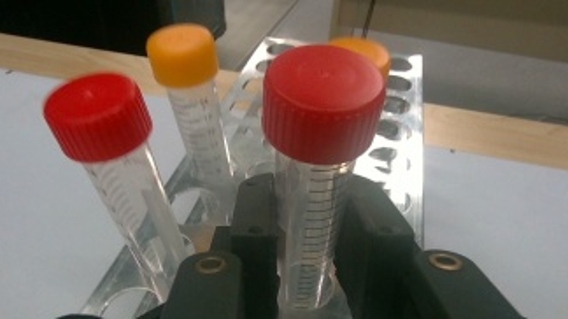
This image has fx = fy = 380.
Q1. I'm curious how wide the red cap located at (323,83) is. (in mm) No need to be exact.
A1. 18 mm

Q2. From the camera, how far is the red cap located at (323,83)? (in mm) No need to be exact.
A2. 58 mm

